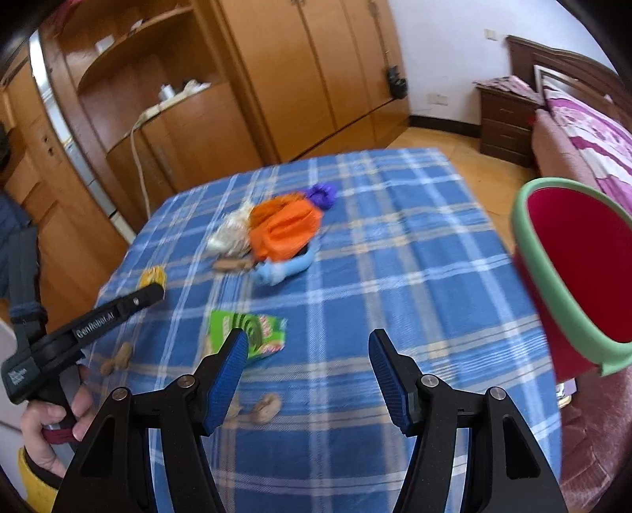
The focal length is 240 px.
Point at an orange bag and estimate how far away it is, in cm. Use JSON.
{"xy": [279, 237], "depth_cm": 20.1}
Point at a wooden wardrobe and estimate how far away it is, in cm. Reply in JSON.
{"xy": [295, 73], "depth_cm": 73.5}
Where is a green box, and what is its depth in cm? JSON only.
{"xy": [266, 330], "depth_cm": 18.8}
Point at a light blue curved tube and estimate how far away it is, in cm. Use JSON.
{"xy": [268, 273], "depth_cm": 19.2}
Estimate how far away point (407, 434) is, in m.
0.062
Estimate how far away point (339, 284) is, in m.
0.208
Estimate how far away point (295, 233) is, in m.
0.202
